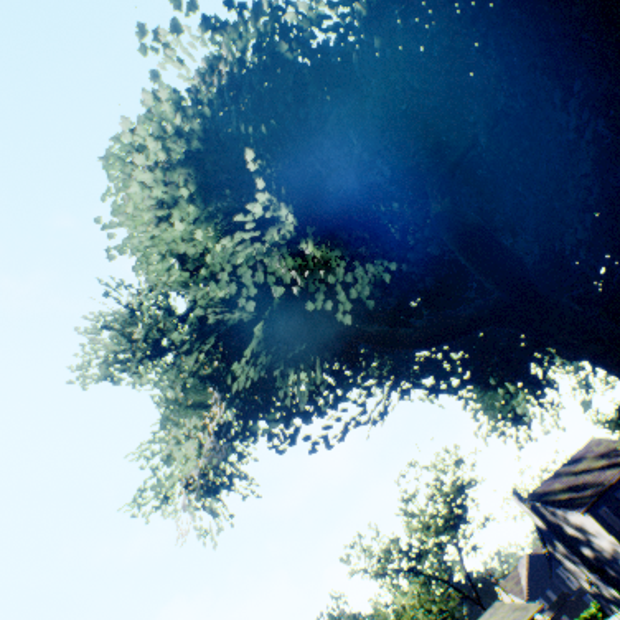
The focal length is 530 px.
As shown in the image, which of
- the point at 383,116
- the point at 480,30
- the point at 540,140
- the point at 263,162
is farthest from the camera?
the point at 540,140

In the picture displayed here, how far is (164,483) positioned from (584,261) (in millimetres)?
21907

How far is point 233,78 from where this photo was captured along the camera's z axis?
2364cm

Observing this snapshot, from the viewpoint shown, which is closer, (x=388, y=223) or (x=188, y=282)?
(x=388, y=223)

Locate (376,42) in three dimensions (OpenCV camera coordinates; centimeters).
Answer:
(214, -863, 1617)

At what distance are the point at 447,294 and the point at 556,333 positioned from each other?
21.3ft

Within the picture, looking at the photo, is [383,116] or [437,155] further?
[437,155]

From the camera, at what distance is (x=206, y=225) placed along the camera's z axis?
18261 mm

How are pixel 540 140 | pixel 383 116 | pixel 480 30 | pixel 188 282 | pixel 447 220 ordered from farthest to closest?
1. pixel 188 282
2. pixel 540 140
3. pixel 447 220
4. pixel 383 116
5. pixel 480 30

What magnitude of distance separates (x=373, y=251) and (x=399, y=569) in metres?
53.0

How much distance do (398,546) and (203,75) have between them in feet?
166

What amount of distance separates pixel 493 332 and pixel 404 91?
57.6 ft

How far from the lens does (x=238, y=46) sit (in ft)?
73.6

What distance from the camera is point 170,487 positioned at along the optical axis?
2722 cm

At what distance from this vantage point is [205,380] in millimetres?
29261

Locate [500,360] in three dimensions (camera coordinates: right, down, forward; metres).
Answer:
(11.22, 2.80, 31.45)

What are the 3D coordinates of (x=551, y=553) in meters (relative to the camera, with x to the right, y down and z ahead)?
(23.64, 23.44, 53.94)

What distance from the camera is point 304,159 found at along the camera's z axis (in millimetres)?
19367

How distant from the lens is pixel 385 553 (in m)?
56.3

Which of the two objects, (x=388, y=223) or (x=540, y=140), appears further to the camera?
(x=540, y=140)

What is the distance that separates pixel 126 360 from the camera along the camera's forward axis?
25263 mm

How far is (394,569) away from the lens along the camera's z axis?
61.0 m

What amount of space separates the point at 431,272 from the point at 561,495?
105 ft
